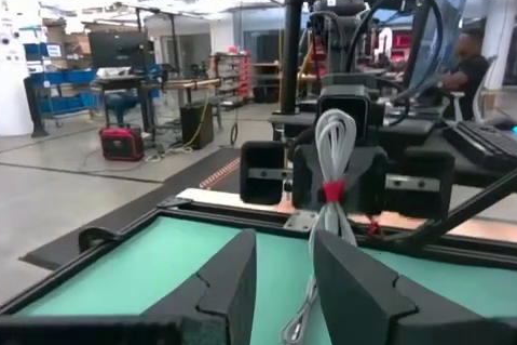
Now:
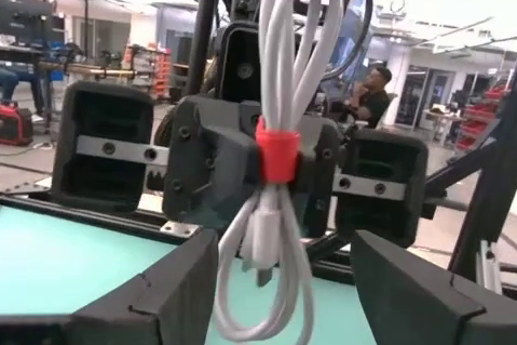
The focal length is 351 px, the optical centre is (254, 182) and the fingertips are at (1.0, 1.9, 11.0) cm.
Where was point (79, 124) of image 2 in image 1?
[249, 163]
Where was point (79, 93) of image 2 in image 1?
[248, 148]
